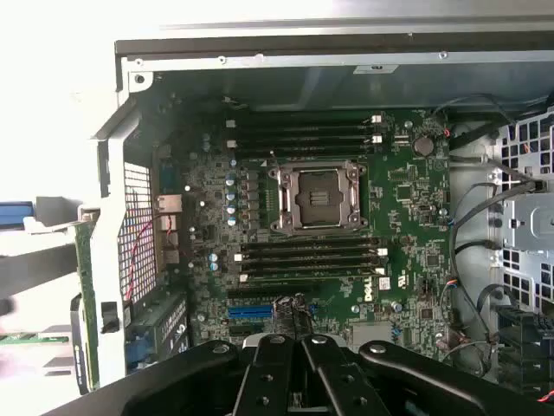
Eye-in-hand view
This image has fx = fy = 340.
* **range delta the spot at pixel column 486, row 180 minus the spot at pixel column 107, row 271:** 6.7 in
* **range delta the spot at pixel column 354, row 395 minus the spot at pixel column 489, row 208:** -12.0 in
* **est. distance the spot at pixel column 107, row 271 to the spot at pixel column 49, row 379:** 9.2 in
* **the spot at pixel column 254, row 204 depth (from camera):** 14.0 in
